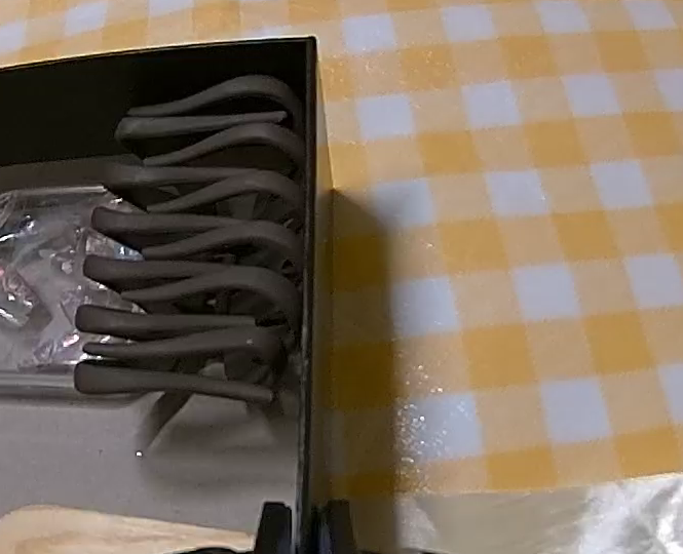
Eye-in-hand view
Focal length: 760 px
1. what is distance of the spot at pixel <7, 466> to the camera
About 21.3 cm
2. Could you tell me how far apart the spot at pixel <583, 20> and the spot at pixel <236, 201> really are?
About 17.5 cm
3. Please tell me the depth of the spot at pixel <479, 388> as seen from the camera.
About 22.0 cm
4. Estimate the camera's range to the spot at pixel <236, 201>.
About 20.3 cm
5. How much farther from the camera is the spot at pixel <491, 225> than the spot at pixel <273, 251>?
About 5.3 cm
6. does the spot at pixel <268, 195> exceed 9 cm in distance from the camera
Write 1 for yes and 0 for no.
1
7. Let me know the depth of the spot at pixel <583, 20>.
About 28.8 cm
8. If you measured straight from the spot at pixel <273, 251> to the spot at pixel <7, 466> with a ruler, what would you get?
About 10.7 cm
